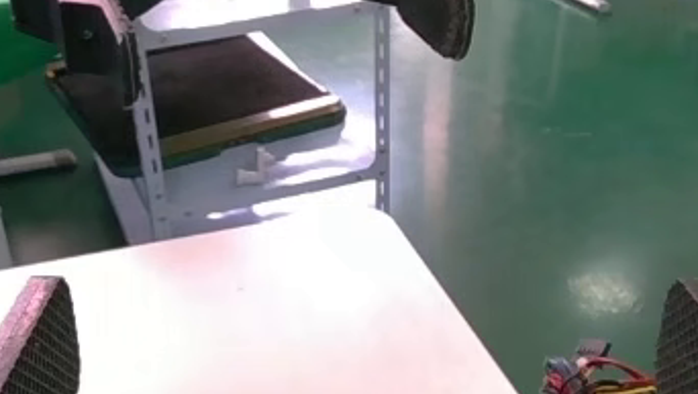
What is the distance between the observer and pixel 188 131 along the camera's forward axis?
1703 millimetres

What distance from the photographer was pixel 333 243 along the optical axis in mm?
1068

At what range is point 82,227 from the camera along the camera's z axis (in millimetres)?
2149

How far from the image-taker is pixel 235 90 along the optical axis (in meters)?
1.869

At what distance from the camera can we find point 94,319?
3.094ft

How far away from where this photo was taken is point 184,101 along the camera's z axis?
5.999 feet

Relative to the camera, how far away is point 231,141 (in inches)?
67.44

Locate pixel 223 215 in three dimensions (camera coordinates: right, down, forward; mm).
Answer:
(-238, 36, 1671)

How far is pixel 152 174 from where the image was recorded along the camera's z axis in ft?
5.094

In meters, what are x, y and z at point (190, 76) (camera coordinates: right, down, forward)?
(-0.344, -0.259, 1.929)

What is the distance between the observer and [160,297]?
0.978 meters
